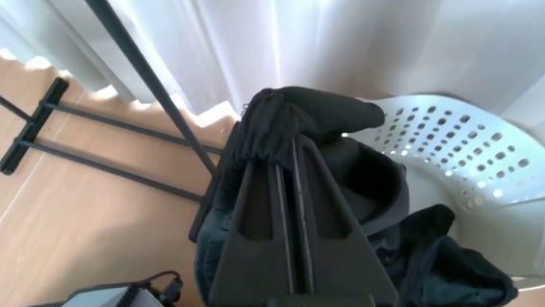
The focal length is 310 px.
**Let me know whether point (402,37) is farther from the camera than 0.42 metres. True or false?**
true

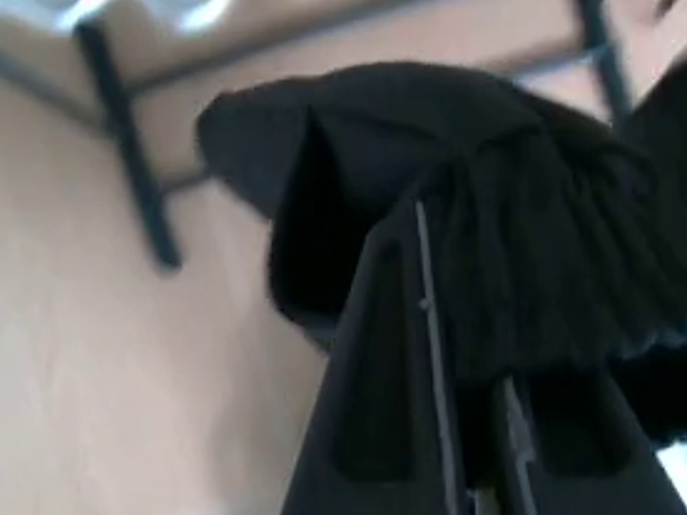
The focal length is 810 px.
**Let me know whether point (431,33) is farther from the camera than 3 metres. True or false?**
false

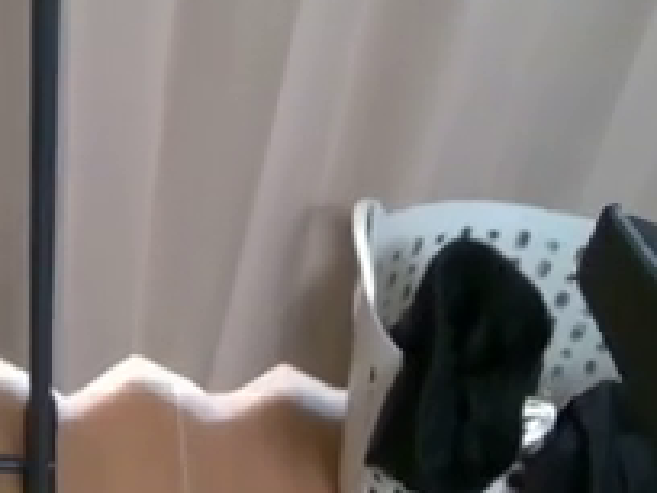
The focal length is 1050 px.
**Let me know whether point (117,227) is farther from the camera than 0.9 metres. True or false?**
true

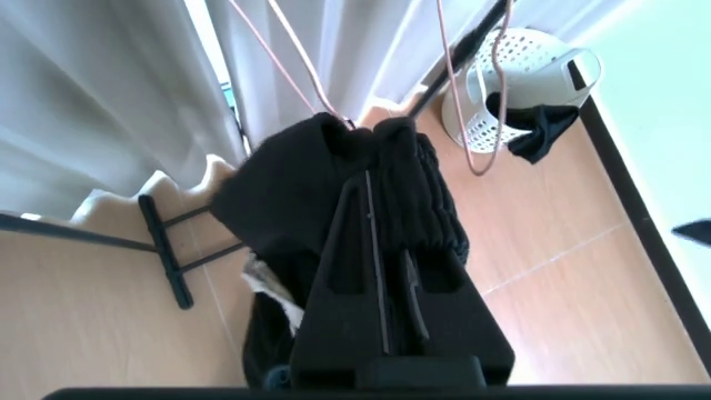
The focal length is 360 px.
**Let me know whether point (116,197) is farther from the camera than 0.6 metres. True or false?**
true

